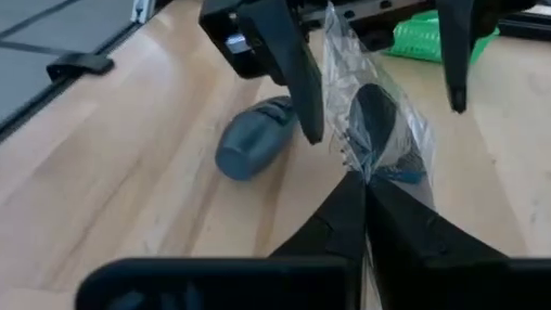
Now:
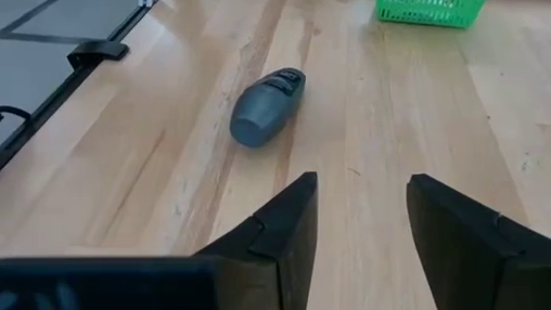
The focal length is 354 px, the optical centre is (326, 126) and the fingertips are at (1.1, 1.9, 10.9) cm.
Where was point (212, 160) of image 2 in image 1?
[192, 193]
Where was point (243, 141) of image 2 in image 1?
[228, 173]
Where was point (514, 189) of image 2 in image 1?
[523, 240]
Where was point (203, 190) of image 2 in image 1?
[179, 225]
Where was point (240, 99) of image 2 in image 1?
[229, 126]
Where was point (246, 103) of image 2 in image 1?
[235, 131]
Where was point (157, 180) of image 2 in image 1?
[127, 211]
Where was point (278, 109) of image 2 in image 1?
[269, 139]
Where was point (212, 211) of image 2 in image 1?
[187, 250]
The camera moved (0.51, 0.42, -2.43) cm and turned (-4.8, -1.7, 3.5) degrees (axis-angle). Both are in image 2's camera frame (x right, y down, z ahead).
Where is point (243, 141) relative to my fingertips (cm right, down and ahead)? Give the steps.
In image 1: (228, 173)
Lens distortion: small
Corrected for the turn = (228, 173) rotated by (4.8, 1.7, -3.5) degrees = (242, 148)
Shift in y = 148 − 141 = 7 px, too small to triangulate
Estimated depth ≈ 27.7 cm
Right of the camera = (x − centre x) × depth / focal length = (243 − 326) × 27.7 / 354 = -6.5 cm
Down from the camera = (y − centre y) × depth / focal length = (141 − 126) × 27.7 / 354 = 1.2 cm
Offset = (right, down, depth) − fingertips = (-6.5, 1.2, 27.7) − (1.1, 1.9, 10.9) = (-7.6, -0.7, 16.8) cm
Is that point where the fingertips would close? no
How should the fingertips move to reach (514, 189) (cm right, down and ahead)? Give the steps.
In image 1: (523, 240)
Lens distortion: small
Corrected for the turn = (523, 240) rotated by (4.8, 1.7, -3.5) degrees = (538, 197)
Shift in x = 538 − 514 = 24 px
Pixels from centre = 538 − 326 = 212 px
Depth = (focal length × move right − pixels from centre × move ahead) / shift = (354 × 0.51 − 212 × (-2.43)) / 24 = (180.54 − (-515.16)) / 24 = 695.7 / 24 = 29.0 cm
Right of the camera = (x − centre x) × depth / focal length = (514 − 326) × 29.0 / 354 = 15.4 cm
Down from the camera = (y − centre y) × depth / focal length = (189 − 126) × 29.0 / 354 = 5.2 cm
Offset = (right, down, depth) − fingertips = (15.4, 5.2, 29.0) − (1.1, 1.9, 10.9) = (14.3, 3.3, 18.1) cm
Is that point where the fingertips would close? no
